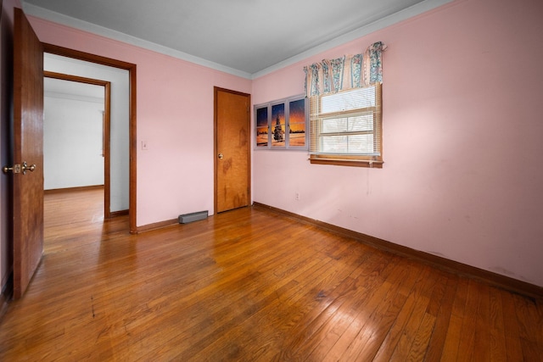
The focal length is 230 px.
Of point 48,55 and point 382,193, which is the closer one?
point 382,193

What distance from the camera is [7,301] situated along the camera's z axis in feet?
5.57

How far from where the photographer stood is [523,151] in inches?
74.6

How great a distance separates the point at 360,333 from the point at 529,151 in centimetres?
202

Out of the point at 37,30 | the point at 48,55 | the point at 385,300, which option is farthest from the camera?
the point at 48,55

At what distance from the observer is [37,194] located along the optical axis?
7.30 ft

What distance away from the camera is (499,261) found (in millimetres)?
2027

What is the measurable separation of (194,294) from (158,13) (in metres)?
2.95

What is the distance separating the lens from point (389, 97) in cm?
264

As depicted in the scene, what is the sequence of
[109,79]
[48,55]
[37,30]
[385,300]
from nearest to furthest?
[385,300]
[37,30]
[48,55]
[109,79]

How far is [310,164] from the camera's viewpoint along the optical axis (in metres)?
3.60

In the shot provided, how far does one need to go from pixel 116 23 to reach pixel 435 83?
3680mm

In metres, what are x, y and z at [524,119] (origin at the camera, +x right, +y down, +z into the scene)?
(2.09, -0.51, 1.87)

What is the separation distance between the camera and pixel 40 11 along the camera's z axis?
8.05 ft

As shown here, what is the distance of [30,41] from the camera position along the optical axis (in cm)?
196

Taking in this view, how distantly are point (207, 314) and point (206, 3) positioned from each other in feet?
9.55

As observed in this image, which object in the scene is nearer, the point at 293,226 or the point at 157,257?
the point at 157,257

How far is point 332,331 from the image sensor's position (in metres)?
1.49

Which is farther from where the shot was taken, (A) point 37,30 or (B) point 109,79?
(B) point 109,79

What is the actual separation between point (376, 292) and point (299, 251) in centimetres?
95

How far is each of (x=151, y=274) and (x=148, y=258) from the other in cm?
39

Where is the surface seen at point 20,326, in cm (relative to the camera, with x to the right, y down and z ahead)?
(-164, 95, 148)

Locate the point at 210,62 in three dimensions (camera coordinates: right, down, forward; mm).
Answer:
(-1031, -2018, 3852)
